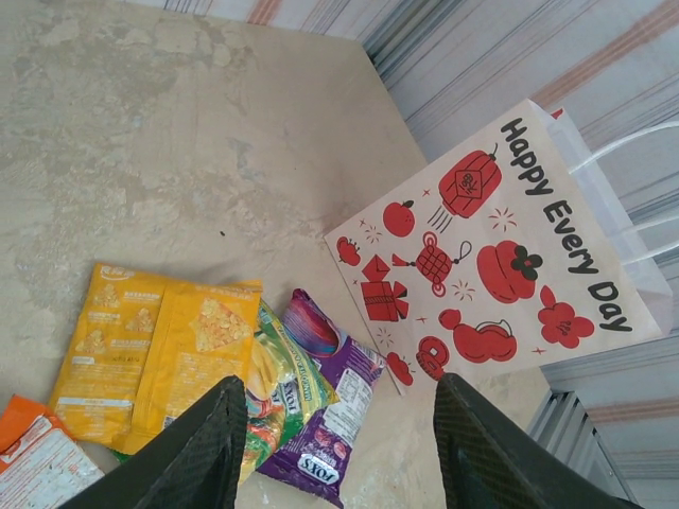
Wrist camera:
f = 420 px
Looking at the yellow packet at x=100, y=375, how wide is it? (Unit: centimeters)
5.5 centimeters or so.
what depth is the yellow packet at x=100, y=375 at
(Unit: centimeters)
Maybe 28.0 centimeters.
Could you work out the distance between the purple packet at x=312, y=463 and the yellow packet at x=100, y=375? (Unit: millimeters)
My estimate is 189 millimeters.
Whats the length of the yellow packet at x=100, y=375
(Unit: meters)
Roughly 0.121 meters at its longest.
